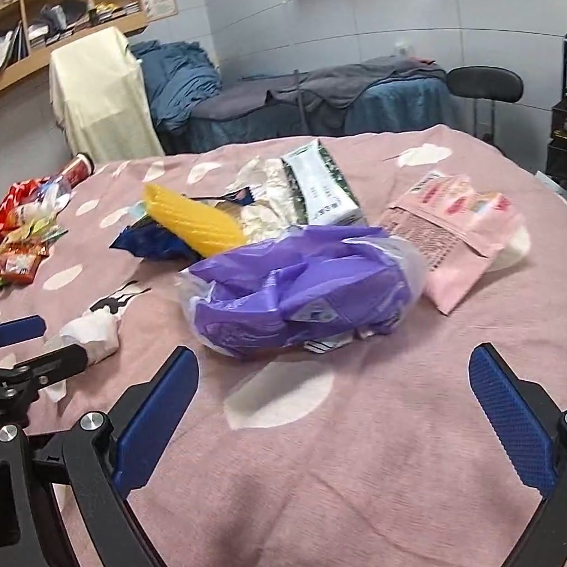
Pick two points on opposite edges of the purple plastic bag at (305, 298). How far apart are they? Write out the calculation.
Actual size ≈ 7.4 cm
Opposite edges: (293, 227), (313, 342)
Size in pixels = √((313 - 293)² + (342 - 227)²) = 117 px
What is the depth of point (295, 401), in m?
0.171
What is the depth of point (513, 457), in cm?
7.2
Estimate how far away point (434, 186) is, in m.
0.280
